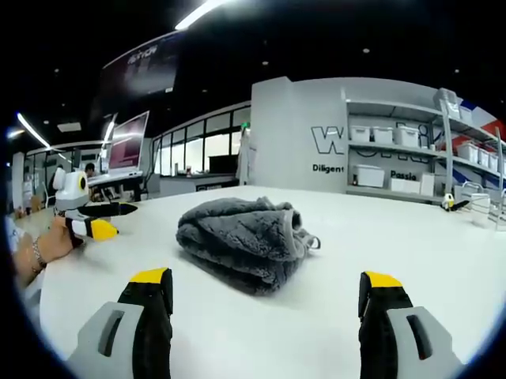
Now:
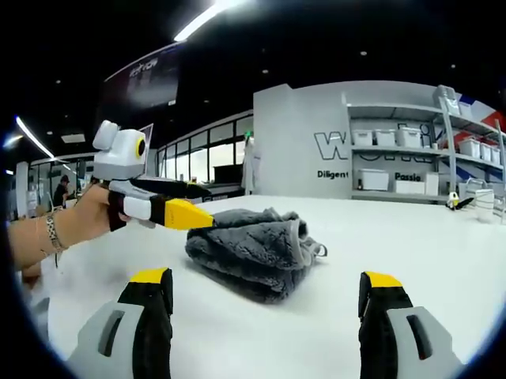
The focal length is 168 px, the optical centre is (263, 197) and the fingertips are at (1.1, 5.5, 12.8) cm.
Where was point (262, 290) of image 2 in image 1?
[252, 281]
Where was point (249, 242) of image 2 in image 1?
[240, 230]
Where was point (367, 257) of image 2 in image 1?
[361, 252]
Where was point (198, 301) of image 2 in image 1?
[187, 290]
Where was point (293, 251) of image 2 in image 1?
[286, 241]
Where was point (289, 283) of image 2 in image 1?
[281, 275]
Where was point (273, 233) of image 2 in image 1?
[265, 222]
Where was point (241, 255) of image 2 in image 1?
[232, 244]
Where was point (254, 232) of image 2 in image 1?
[246, 221]
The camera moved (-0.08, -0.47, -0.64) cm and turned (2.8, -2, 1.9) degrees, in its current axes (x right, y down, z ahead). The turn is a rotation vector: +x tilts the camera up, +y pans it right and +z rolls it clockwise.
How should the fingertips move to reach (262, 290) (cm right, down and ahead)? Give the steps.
Same point in image 1: (252, 281)
Lens distortion: too large to triangulate
Depth ≈ 17.5 cm
Right of the camera ≈ -0.1 cm
Down from the camera ≈ 10.8 cm
Offset = (right, down, depth) - fingertips = (-0.1, 10.8, 17.5) - (1.1, 5.5, 12.8) = (-1.2, 5.3, 4.7) cm
If I closed now, would that point be between the fingertips? no
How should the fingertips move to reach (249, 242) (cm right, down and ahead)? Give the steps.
Same point in image 1: (240, 230)
Lens distortion: small
With the camera's turn undone = (240, 230) rotated by (-2.8, 2, -1.9) degrees = (247, 239)
Disparity in y = 239 - 242 = -3 px, too small to triangulate
Depth ≈ 18.1 cm
Right of the camera = (x - centre x) × depth / focal length = (249 - 263) × 18.1 / 168 = -1.5 cm
Down from the camera = (y - centre y) × depth / focal length = (242 - 197) × 18.1 / 168 = 4.8 cm
Offset = (right, down, depth) - fingertips = (-1.5, 4.8, 18.1) - (1.1, 5.5, 12.8) = (-2.6, -0.7, 5.3) cm
If I closed now, would that point be between the fingertips? no
